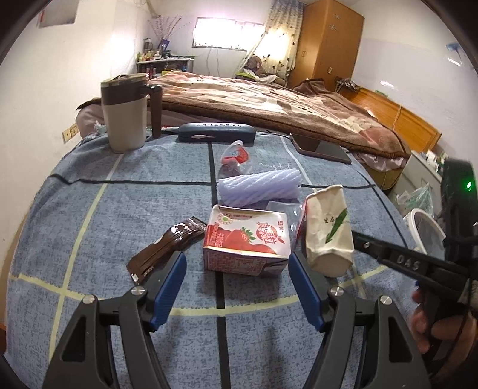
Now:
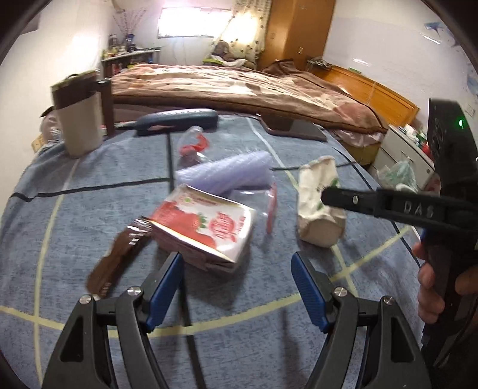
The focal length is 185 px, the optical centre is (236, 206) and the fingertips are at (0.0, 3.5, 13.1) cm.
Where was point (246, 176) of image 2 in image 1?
[278, 189]
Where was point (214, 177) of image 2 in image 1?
[252, 187]
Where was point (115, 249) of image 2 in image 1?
[164, 239]
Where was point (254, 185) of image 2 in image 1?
[284, 197]
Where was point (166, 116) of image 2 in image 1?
[208, 127]
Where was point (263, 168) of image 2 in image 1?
[293, 184]
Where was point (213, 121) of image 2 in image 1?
[251, 137]
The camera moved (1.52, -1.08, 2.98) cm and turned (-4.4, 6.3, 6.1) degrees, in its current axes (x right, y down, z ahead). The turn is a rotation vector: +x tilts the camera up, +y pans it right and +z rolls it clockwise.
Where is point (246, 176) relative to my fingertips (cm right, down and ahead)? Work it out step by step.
Match in image 1: (278, 189)
Lens distortion: too large to triangulate
Estimated depth ≈ 19.4 cm
Right of the camera = (x − centre x) × depth ÷ focal length = (246 − 236) × 19.4 ÷ 185 = 1.0 cm
Down from the camera = (y − centre y) × depth ÷ focal length = (176 − 206) × 19.4 ÷ 185 = -3.1 cm
From the fingertips = (right, down, depth) − fingertips = (1.0, -3.1, 19.4) − (0.0, 3.5, 13.1) = (1.0, -6.6, 6.3) cm
Between the fingers? no
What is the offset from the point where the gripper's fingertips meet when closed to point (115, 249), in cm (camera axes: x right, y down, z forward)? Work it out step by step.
Match in image 1: (164, 239)
Lens distortion: too large to triangulate
Estimated depth ≈ 12.4 cm
Right of the camera ≈ -9.9 cm
Down from the camera ≈ 3.5 cm
From the fingertips = (right, down, depth) − fingertips = (-9.9, 3.5, 12.4) − (0.0, 3.5, 13.1) = (-9.9, 0.0, -0.7) cm
Between the fingers? no
